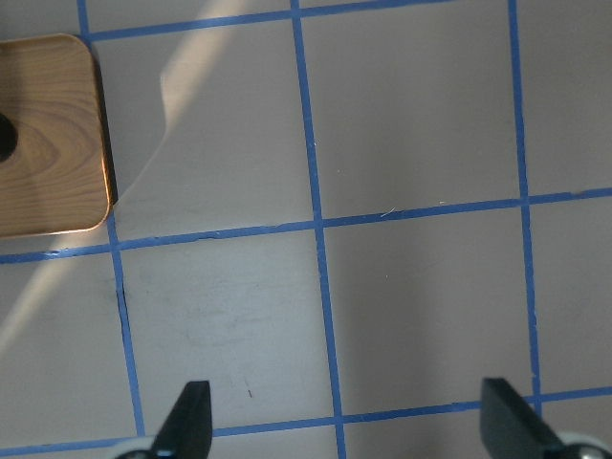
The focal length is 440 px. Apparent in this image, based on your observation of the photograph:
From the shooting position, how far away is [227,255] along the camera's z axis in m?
0.520

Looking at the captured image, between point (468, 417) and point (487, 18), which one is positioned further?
point (468, 417)

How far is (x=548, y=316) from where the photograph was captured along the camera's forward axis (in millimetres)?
525

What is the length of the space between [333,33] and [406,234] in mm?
244

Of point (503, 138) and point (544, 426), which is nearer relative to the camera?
point (544, 426)

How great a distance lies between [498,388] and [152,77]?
49.2 cm

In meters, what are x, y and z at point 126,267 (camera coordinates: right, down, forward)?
(-0.217, 0.046, 0.522)

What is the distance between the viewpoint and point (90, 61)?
0.496m

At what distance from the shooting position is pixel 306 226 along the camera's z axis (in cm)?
51.7

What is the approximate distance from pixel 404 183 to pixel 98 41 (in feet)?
1.263

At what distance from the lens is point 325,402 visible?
1.752ft

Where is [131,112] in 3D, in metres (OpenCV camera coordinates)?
(-0.205, -0.134, 0.508)

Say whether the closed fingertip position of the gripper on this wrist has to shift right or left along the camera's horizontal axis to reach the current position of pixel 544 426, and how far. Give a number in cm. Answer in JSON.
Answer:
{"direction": "right", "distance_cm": 4.9}

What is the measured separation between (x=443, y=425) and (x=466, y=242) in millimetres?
224

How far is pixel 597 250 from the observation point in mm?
519

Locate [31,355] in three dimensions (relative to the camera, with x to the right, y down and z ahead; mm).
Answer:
(-336, 153, 531)

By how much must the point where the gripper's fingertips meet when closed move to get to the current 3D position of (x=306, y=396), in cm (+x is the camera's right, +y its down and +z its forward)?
(-1.6, 14.4, 37.3)

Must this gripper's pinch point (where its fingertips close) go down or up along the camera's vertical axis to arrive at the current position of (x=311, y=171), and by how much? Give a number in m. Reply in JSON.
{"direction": "up", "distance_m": 0.125}

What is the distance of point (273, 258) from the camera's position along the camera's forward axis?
0.520m

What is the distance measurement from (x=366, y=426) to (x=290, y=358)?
0.125 m

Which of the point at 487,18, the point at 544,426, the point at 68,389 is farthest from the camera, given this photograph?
the point at 68,389

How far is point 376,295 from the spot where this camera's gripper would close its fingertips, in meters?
0.370

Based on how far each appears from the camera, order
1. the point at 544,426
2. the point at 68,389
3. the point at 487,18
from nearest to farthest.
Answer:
the point at 544,426 → the point at 487,18 → the point at 68,389

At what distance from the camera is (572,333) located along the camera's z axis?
1.728 ft

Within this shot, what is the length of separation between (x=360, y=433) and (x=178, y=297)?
0.274 m

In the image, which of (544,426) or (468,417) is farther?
(468,417)

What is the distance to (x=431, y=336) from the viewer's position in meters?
0.527
